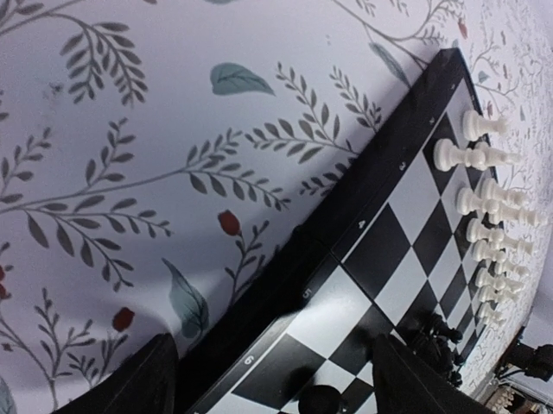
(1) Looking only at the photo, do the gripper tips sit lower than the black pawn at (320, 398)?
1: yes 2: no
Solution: 2
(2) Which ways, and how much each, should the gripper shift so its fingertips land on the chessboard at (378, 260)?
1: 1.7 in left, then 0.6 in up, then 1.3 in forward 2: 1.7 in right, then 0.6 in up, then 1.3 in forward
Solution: 2
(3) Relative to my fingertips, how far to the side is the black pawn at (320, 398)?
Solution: 0.7 in right.
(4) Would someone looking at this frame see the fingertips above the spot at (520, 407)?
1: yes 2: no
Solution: 1
